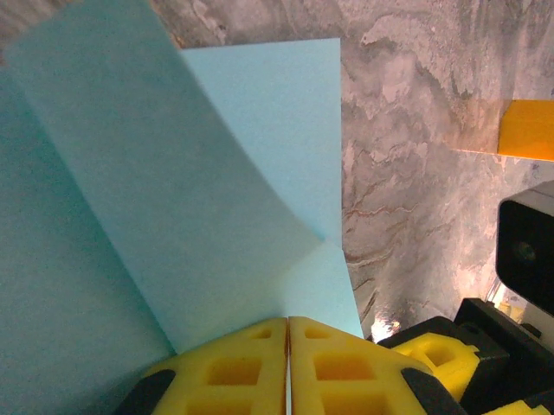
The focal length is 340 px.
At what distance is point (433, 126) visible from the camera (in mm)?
150

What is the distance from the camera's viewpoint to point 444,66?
5.67 inches

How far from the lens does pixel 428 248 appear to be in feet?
0.618

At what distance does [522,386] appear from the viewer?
13.2 cm

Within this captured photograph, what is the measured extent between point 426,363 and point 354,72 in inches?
4.45

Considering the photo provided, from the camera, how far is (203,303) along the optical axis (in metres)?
0.072

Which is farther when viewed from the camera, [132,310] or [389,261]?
[389,261]

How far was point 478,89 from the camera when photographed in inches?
7.46

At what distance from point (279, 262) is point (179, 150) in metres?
0.040

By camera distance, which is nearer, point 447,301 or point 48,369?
point 48,369

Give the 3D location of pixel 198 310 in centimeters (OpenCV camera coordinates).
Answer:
(-1.7, 2.2, 7.2)

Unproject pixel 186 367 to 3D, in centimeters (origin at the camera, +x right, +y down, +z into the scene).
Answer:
(-1.8, 3.1, 6.5)

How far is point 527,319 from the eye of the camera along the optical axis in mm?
150

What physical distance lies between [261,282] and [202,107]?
4.4 cm

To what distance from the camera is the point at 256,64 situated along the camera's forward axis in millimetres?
69

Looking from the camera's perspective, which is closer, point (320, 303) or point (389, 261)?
point (320, 303)

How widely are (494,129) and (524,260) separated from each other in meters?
0.151

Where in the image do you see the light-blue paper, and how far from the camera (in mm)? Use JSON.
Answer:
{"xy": [216, 173], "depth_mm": 68}
